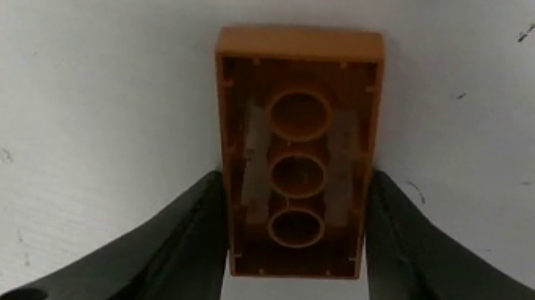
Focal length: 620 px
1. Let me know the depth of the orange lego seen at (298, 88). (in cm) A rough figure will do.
Maybe 12 cm.
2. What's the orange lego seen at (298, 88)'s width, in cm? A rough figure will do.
Probably around 3 cm.
